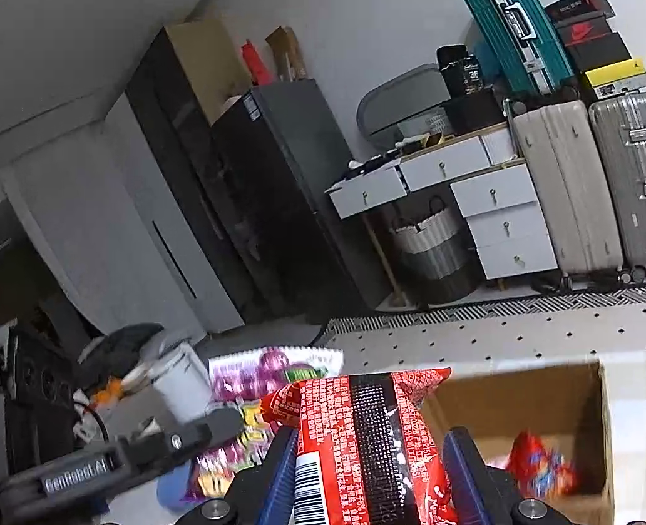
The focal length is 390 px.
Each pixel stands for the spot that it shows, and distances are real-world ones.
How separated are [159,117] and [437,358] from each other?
2859 millimetres

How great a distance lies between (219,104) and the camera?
2675 millimetres

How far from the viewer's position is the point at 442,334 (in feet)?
6.349

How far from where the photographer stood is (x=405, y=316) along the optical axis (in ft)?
7.684

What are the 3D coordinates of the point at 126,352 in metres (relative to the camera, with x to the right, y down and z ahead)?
(-1.083, 0.430, 1.861)

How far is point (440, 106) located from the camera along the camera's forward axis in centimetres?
195.8

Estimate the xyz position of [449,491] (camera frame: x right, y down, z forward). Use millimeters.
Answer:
(34, 62, 88)

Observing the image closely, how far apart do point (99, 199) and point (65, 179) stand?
1.480 feet

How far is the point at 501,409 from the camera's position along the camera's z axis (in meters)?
0.378

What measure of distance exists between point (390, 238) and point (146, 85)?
246.6 cm

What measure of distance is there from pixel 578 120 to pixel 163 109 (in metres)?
2.911

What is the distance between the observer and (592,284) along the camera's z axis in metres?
1.671

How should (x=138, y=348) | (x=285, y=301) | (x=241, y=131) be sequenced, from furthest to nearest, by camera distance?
(x=285, y=301) > (x=241, y=131) > (x=138, y=348)

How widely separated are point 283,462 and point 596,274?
2142 millimetres

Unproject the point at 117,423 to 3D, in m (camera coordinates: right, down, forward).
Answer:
(-0.780, 0.539, 1.185)

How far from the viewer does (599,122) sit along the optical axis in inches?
53.73

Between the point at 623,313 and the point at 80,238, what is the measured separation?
13.764ft

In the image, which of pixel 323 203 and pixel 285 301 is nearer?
pixel 323 203

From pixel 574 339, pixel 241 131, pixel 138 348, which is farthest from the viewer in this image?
pixel 241 131

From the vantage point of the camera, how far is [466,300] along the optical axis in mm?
2206

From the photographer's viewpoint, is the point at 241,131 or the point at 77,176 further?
the point at 77,176

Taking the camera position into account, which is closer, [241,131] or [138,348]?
[138,348]

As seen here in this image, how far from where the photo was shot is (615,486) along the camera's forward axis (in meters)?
0.252
